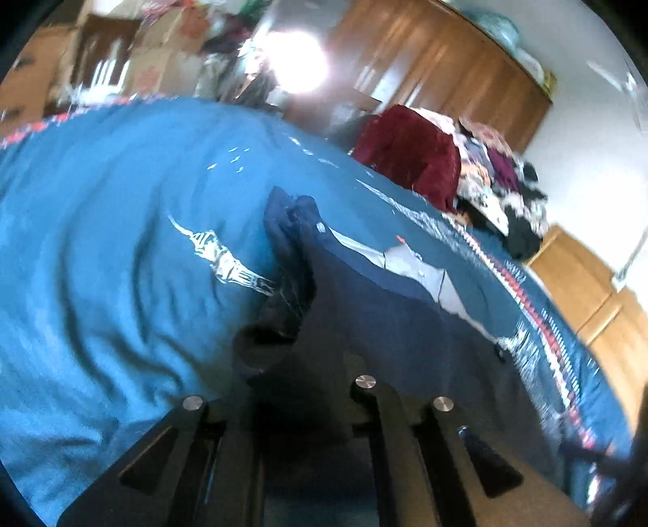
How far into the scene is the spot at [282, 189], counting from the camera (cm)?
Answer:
33.9 cm
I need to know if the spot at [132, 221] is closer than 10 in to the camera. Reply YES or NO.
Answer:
YES
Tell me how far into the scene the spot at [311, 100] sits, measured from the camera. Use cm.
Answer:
162.6 cm
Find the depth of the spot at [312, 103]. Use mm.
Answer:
1635 mm
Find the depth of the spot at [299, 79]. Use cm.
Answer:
154.9 cm
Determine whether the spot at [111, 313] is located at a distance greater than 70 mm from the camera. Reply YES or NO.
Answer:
YES
